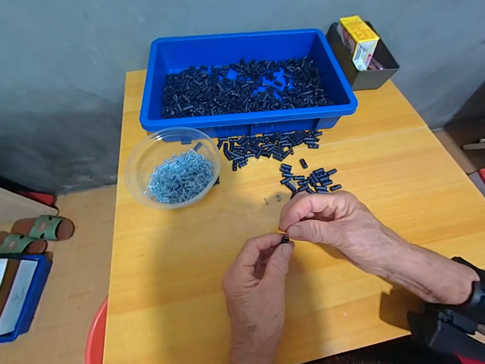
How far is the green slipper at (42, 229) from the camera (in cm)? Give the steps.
Edge pixels: (12, 225), (74, 230)
Physical size parallel to the image plane ≈ 24.0 cm
Size in pixels = √((74 − 12)² + (230 − 225)²) = 62 px
Focal length ≈ 210 px
Distance from the camera = focal length × physical size / size in pixels = 210 × 24.0 / 62 = 81.3 cm
